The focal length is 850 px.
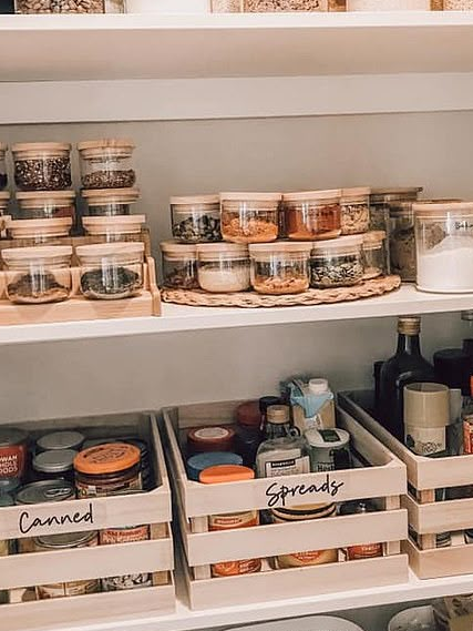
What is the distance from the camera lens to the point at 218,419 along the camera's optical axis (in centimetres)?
150

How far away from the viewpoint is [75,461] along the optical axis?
1.20m

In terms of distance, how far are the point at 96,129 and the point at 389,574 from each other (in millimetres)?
829

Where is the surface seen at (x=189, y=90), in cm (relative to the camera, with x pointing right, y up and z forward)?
(-8, 37, 141)

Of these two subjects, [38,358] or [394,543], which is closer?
[394,543]

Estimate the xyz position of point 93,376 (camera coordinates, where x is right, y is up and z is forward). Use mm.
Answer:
(-246, -104, 1470)

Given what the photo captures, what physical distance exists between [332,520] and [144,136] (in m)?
0.69

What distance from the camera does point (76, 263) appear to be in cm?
117

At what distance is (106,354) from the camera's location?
147 centimetres

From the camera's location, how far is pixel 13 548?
3.80ft

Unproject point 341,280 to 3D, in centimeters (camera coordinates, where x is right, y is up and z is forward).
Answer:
(15, 5, 118)

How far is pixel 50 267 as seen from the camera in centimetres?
109

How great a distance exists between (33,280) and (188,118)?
47cm

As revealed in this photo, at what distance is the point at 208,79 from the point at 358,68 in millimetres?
247

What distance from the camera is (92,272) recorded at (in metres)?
1.11

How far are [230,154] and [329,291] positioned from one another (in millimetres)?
402

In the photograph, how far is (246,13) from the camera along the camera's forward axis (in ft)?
3.46

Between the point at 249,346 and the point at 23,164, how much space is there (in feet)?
1.68

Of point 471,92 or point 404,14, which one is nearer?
point 404,14

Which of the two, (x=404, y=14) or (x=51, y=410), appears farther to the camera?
(x=51, y=410)

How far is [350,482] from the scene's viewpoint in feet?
3.88
